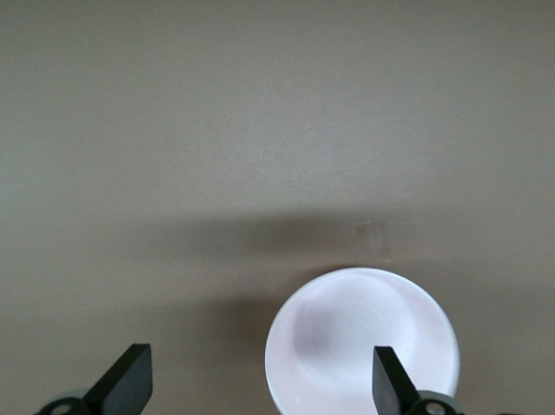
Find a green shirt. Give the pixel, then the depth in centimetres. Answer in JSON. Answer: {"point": null, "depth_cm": null}
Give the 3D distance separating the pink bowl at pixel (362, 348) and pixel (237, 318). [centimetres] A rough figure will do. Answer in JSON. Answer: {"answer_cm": 9}
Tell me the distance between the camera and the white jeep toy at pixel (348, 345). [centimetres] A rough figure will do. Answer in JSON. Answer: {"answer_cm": null}
